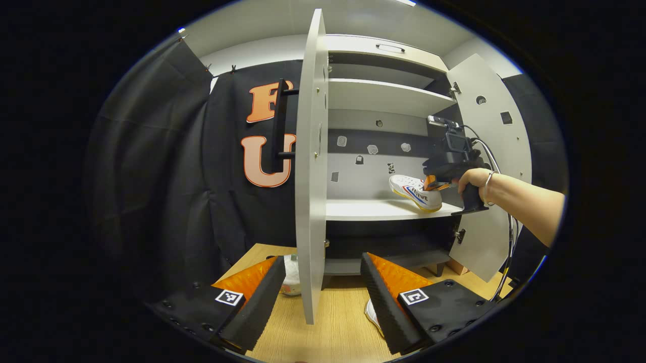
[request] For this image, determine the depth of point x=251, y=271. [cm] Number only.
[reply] 10.6
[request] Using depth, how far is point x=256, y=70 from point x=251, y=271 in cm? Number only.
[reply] 125.4
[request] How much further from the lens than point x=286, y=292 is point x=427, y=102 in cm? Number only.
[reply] 6.3
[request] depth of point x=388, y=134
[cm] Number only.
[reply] 60.3
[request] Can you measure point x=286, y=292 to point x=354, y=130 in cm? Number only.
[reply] 70.1
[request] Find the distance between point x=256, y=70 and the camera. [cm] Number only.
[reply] 78.2
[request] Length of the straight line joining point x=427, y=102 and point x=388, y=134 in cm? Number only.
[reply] 23.6
